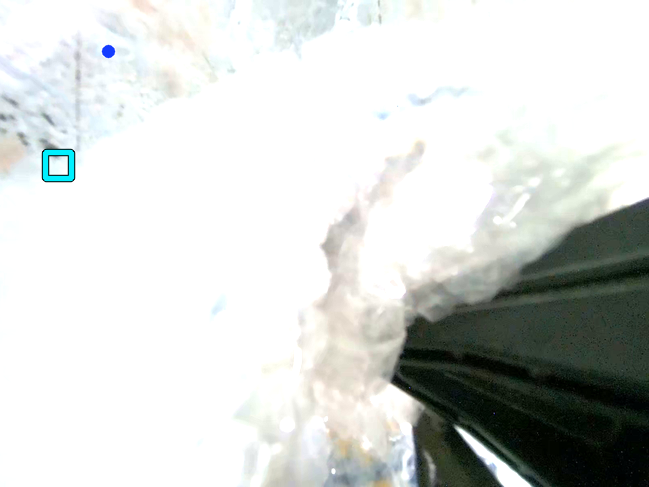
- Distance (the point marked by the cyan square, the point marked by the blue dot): 3.2 cm
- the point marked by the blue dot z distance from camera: 7.4 cm
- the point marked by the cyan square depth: 7.3 cm
